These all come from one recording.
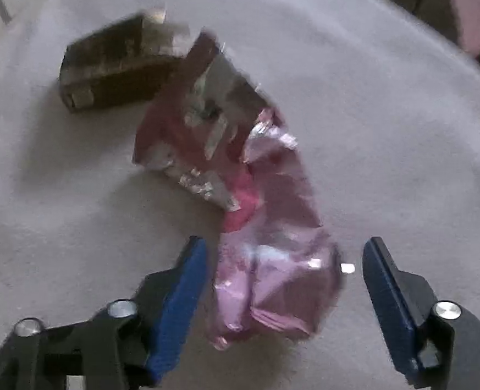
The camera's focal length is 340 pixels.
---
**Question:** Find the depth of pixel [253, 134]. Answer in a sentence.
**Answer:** The camera sees pixel [253, 134] at a depth of 145mm.

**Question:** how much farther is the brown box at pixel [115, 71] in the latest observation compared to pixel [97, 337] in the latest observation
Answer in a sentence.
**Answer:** Relative to pixel [97, 337] in the latest observation, the brown box at pixel [115, 71] in the latest observation is further back by 101mm.

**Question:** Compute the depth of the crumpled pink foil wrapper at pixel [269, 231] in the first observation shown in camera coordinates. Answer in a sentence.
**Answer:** The camera is separated from the crumpled pink foil wrapper at pixel [269, 231] in the first observation shown by 132mm.

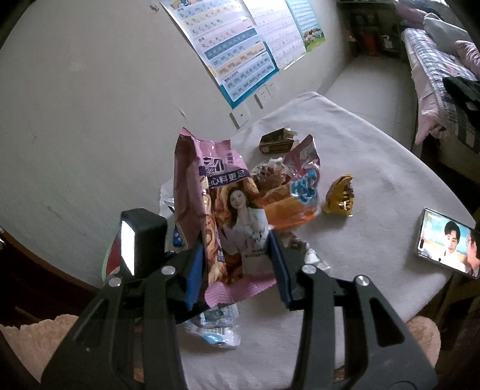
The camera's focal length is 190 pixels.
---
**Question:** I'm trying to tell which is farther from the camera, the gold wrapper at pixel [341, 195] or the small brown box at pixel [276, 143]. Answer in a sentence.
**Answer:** Comparing the small brown box at pixel [276, 143] and the gold wrapper at pixel [341, 195], the more distant object is the small brown box.

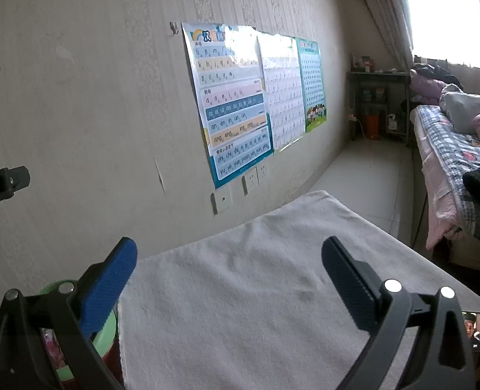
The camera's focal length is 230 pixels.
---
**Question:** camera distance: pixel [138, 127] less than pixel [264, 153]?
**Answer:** Yep.

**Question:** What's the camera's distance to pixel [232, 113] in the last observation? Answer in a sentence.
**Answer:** Seen from the camera, pixel [232, 113] in the last observation lies at a depth of 791mm.

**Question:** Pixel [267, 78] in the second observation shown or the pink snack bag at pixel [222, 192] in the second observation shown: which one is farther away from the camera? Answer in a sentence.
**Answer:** Out of pixel [267, 78] in the second observation shown and the pink snack bag at pixel [222, 192] in the second observation shown, the one further from the camera is pixel [267, 78] in the second observation shown.

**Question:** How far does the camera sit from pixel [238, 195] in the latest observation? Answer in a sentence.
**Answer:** Seen from the camera, pixel [238, 195] in the latest observation lies at a depth of 917mm.

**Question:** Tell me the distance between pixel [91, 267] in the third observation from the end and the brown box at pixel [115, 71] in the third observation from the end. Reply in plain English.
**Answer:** Straight-line distance, pixel [91, 267] in the third observation from the end to the brown box at pixel [115, 71] in the third observation from the end: 105mm.

